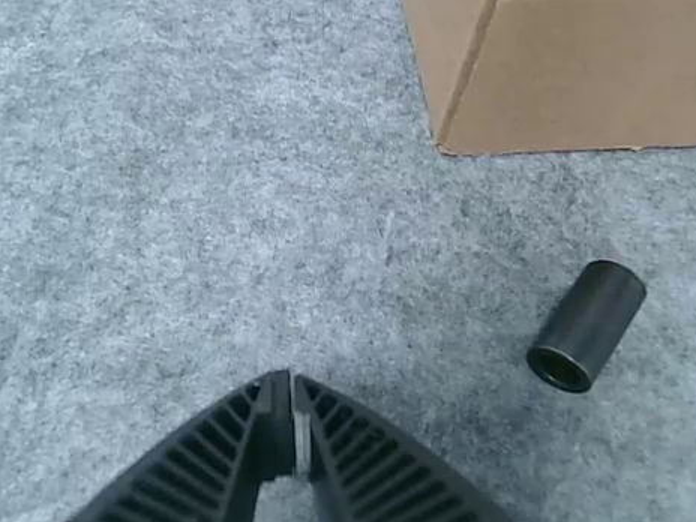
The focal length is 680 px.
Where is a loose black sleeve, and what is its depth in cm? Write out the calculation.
Position in the image: (587, 326)
Endpoints: (549, 384), (623, 266)
Span in the image = √((623 - 549)² + (384 - 266)²) = 139 px
True span ≈ 3.8 cm
Distance from the camera = focal length · true span / span in the image = 680 · 3.8 / 139 = 18.6 cm
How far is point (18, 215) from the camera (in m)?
0.191
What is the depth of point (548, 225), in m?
0.208
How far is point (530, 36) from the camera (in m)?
0.172
